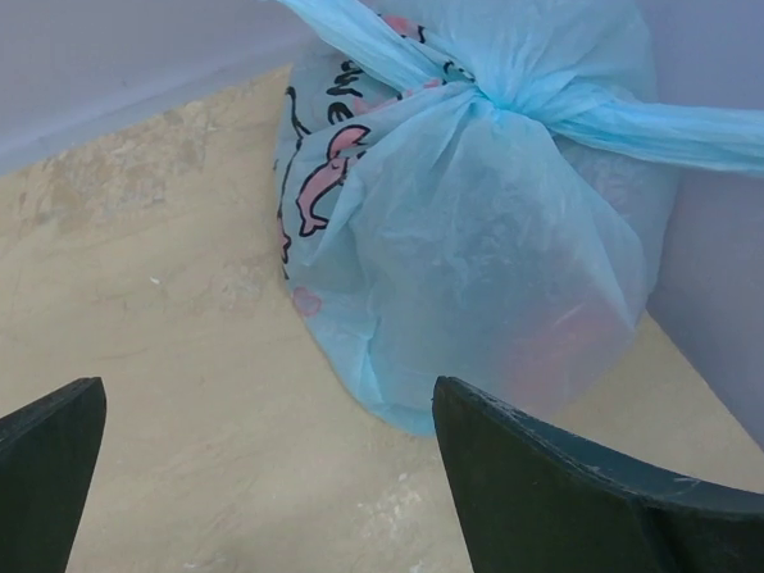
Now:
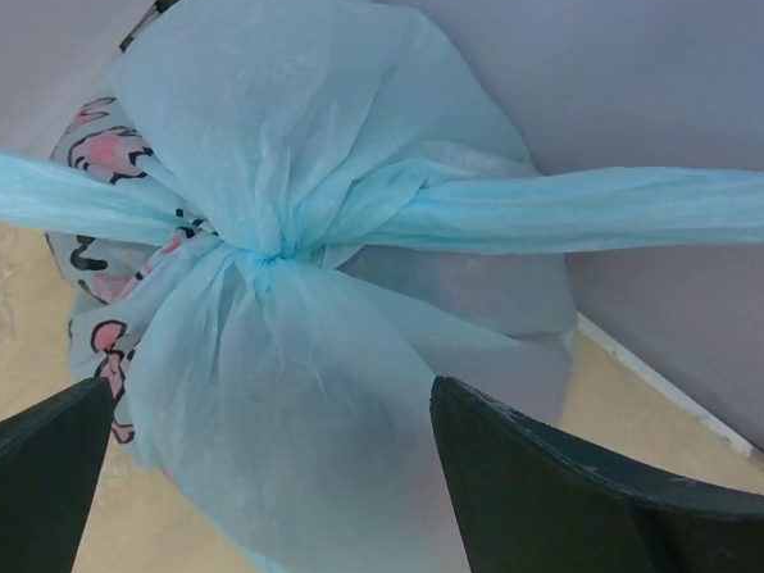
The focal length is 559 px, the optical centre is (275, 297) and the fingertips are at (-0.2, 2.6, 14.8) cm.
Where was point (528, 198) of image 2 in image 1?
[706, 115]
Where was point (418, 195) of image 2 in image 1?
[609, 103]
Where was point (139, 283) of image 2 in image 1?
[396, 102]
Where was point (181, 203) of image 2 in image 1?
[451, 58]
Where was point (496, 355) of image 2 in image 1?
[621, 244]
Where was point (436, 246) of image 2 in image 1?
[606, 145]
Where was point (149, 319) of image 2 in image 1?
[390, 129]
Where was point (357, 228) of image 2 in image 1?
[564, 111]
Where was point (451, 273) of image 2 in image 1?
[608, 171]
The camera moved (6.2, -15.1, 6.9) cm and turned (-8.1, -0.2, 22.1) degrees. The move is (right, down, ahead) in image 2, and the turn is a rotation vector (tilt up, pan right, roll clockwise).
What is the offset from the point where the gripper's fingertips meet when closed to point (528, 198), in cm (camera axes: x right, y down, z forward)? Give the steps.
Same point in image 1: (706, 115)
Lens distortion: small
Corrected for the turn = (706, 115) rotated by (8.1, 0.2, -22.1) degrees = (620, -143)
Shift in y = -143 - 198 = -341 px
Pixels from centre = -143 - 297 = -440 px
Depth = (focal length × move down - pixels from centre × move ahead) / shift = (559 × (-15.1) - (-440) × 6.9) / (-341) = (-8440.9 - (-3036)) / (-341) = -5404.9 / (-341) = 15.9 cm
Right of the camera = (x - centre x) × depth / focal length = (528 - 275) × 15.9 / 559 = 7.2 cm
Down from the camera = (y - centre y) × depth / focal length = (198 - 297) × 15.9 / 559 = -2.8 cm
Offset = (right, down, depth) - fingertips = (7.2, -2.8, 15.9) - (-0.2, 2.6, 14.8) = (7.4, -5.4, 1.1) cm
Between the fingers? no
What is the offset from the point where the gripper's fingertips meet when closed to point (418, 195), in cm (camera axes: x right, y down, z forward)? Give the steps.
Same point in image 1: (609, 103)
Lens distortion: small
Corrected for the turn = (609, 103) rotated by (8.1, 0.2, -22.1) degrees = (517, -114)
Shift in y = -114 - 195 = -309 px
Pixels from centre = -114 - 297 = -411 px
Depth = (focal length × move down - pixels from centre × move ahead) / shift = (559 × (-15.1) - (-411) × 6.9) / (-309) = (-8440.9 - (-2835.9)) / (-309) = -5605 / (-309) = 18.1 cm
Right of the camera = (x - centre x) × depth / focal length = (418 - 275) × 18.1 / 559 = 4.6 cm
Down from the camera = (y - centre y) × depth / focal length = (195 - 297) × 18.1 / 559 = -3.3 cm
Offset = (right, down, depth) - fingertips = (4.6, -3.3, 18.1) - (-0.2, 2.6, 14.8) = (4.8, -5.9, 3.3) cm
Between the fingers? no
